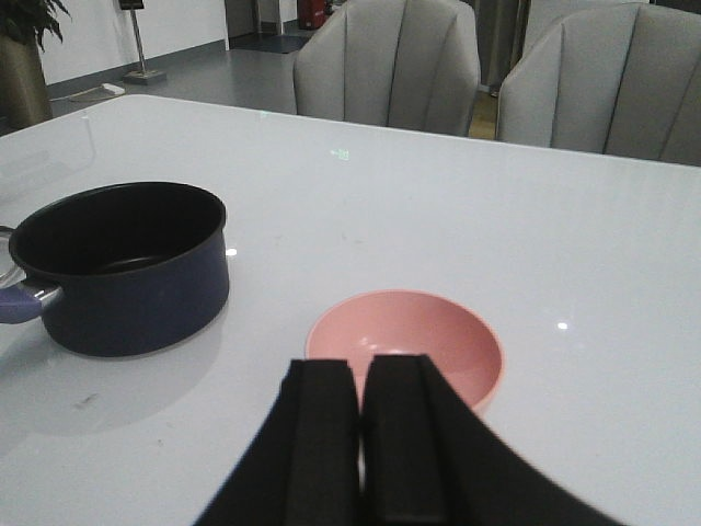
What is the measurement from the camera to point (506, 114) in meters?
1.17

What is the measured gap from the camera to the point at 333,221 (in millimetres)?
644

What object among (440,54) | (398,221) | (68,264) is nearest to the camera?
(68,264)

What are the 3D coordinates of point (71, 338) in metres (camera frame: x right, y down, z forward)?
(-0.218, 0.069, 0.430)

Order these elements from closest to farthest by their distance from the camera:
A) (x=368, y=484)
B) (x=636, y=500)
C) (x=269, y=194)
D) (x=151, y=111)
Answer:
(x=368, y=484), (x=636, y=500), (x=269, y=194), (x=151, y=111)

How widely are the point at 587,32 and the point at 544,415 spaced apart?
103.2cm

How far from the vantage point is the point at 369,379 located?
105mm

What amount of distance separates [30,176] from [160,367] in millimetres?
487

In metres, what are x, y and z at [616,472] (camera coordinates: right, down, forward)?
(0.173, 0.143, 0.350)

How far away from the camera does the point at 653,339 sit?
1.521 ft

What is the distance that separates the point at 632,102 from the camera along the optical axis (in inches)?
45.39

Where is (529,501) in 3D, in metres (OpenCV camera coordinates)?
(0.023, 0.032, 0.069)

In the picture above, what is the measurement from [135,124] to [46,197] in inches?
11.71

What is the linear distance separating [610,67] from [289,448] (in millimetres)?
1291

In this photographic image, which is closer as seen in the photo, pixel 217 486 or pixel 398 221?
pixel 217 486

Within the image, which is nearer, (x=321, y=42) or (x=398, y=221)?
(x=398, y=221)

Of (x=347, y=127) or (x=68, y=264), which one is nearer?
(x=68, y=264)

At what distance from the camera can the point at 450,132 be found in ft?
4.17

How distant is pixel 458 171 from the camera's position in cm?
77.4

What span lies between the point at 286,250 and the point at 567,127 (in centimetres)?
87.9

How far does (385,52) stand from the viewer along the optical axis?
4.505 feet

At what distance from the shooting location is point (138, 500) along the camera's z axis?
333mm

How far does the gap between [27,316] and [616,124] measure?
118.2cm
